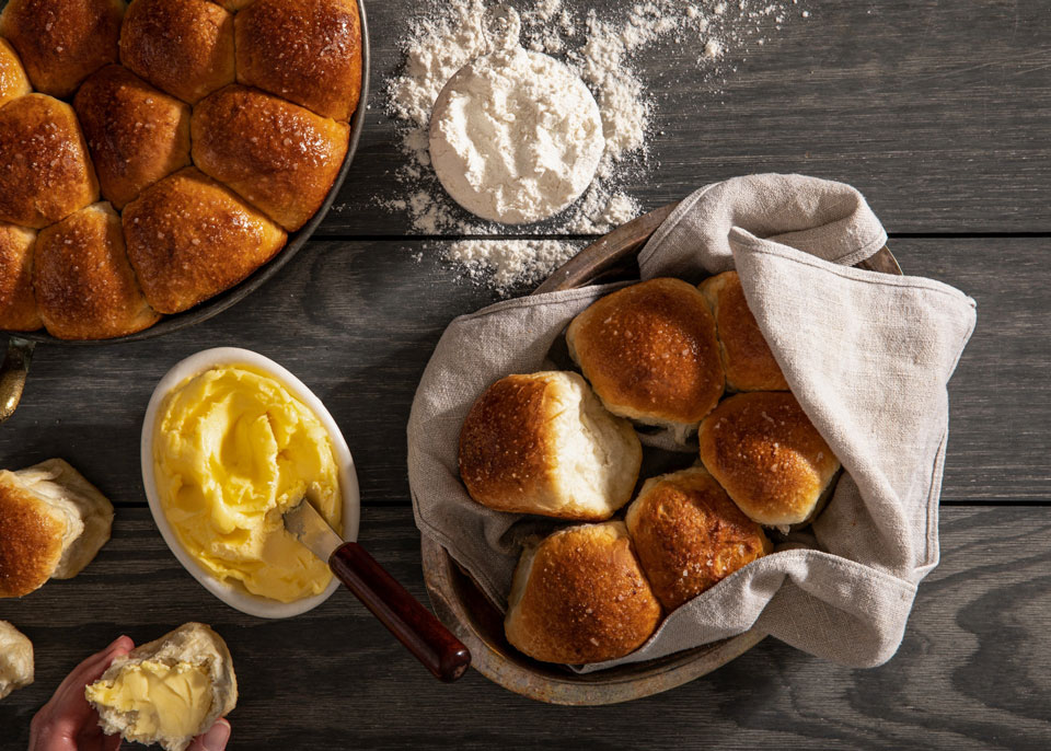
> Before I do anything, I need to know how wide the knife with wooden handle at (381, 593) is.
1.6 centimetres.
> Would a ruler show the yellow butter at (245, 480) as wider than 6 centimetres?
Yes.
> From this photo, how wide is the white oval dish?
9.8 centimetres.
